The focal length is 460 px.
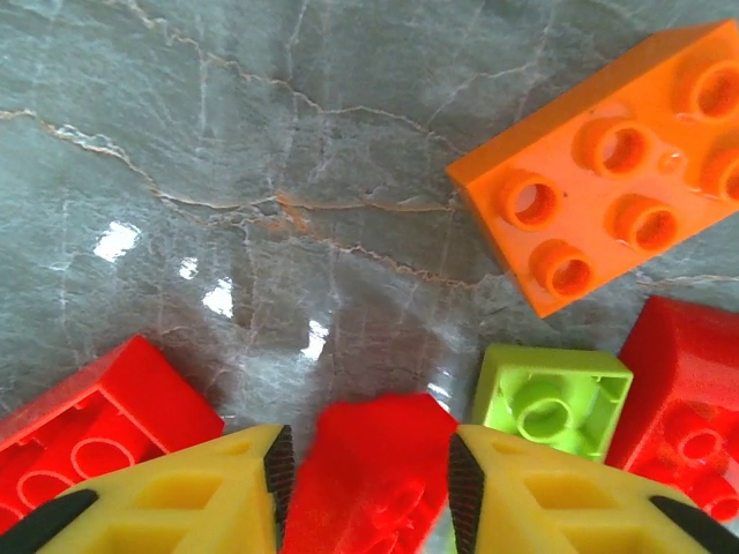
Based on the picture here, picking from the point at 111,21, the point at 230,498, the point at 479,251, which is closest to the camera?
the point at 230,498

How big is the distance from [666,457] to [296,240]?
10.1cm

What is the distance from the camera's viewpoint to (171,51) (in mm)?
85

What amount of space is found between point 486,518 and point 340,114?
0.251 ft

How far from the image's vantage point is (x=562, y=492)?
0.230 feet

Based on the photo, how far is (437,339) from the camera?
112 mm

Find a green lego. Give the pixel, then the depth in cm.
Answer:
[552, 399], 10.4 cm

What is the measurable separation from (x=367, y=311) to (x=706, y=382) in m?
0.077

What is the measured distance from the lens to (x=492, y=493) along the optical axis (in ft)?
0.218

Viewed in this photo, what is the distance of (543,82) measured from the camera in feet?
0.295

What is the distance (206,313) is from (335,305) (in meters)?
0.031

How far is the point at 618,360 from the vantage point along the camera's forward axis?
10.9 centimetres

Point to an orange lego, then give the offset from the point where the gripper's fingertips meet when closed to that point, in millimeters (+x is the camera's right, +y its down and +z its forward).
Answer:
[613,163], offset (42, -54, -16)

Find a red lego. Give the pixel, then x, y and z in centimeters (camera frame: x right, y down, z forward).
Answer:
[368,444], at (0.1, 3.7, 10.1)

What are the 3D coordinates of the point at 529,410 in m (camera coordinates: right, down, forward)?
(0.038, 0.030, 0.104)

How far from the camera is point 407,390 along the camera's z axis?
11.8cm

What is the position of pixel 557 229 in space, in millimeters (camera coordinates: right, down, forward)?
(35, -9, 81)

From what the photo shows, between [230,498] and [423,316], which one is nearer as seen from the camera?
[230,498]

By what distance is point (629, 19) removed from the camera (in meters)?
0.086

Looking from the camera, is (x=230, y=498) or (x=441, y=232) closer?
(x=230, y=498)
